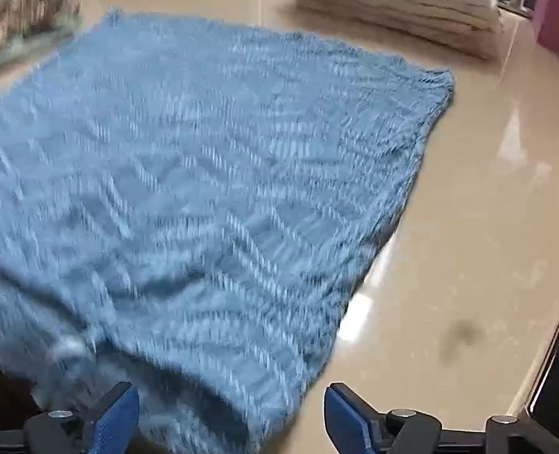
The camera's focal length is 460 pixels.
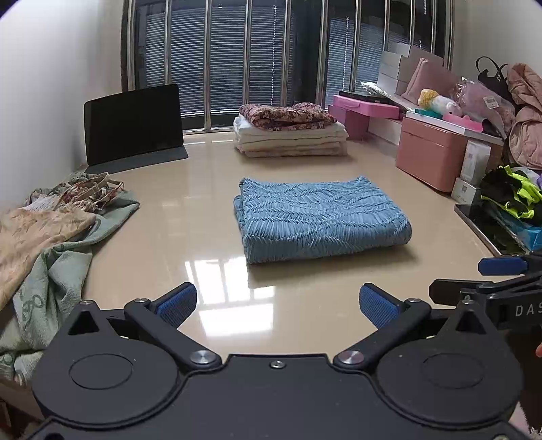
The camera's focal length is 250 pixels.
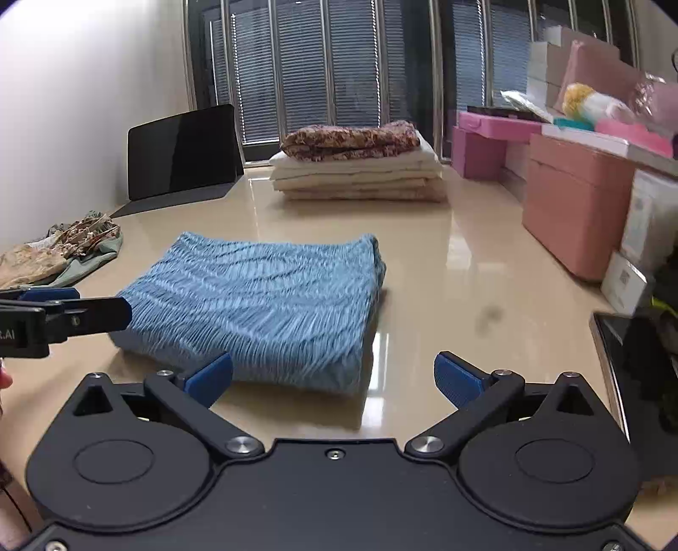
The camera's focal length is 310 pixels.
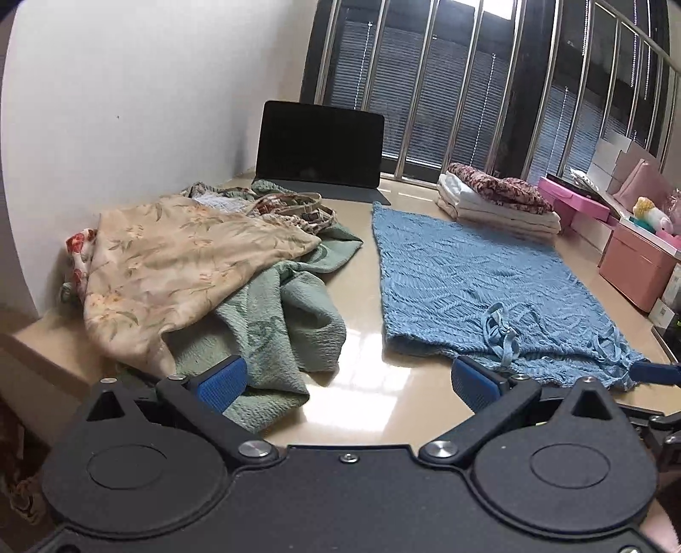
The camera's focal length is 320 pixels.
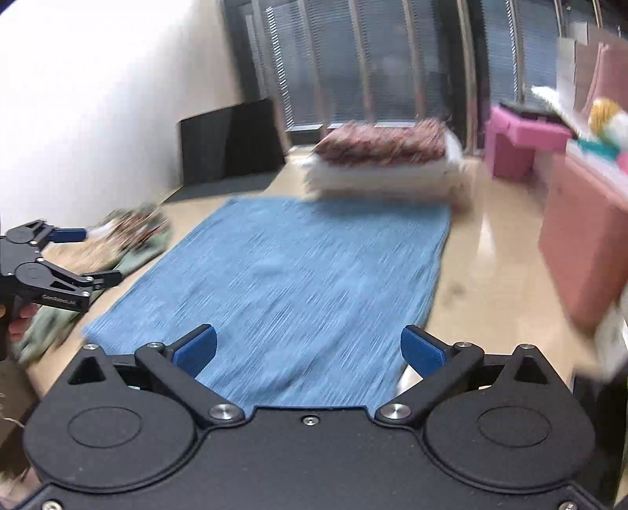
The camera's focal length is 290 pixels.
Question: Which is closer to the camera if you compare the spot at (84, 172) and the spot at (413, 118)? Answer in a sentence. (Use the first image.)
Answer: The nearer one is the spot at (84, 172).

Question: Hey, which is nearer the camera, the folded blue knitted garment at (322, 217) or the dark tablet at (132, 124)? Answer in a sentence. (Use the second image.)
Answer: The nearer one is the folded blue knitted garment.

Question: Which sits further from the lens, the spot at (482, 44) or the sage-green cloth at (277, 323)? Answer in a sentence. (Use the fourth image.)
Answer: That would be the spot at (482, 44).

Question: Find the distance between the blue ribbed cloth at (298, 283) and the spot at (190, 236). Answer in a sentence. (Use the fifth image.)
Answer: I'd say 24.4 centimetres.

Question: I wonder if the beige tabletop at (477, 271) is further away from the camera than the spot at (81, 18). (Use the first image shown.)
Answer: no

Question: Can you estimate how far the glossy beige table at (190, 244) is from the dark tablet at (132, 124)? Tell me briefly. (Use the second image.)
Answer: Roughly 50.2 centimetres in a straight line.

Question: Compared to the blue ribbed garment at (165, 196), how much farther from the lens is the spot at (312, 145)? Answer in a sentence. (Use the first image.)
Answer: The spot at (312, 145) sits 4.5 centimetres further back.

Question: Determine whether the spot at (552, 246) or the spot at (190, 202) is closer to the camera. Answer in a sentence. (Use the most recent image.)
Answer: The spot at (552, 246) is nearer the lens.

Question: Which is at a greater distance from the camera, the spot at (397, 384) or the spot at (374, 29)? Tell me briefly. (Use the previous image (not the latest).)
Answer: The spot at (374, 29), by depth.

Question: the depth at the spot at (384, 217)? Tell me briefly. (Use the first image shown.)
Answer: 27.1 centimetres from the camera.

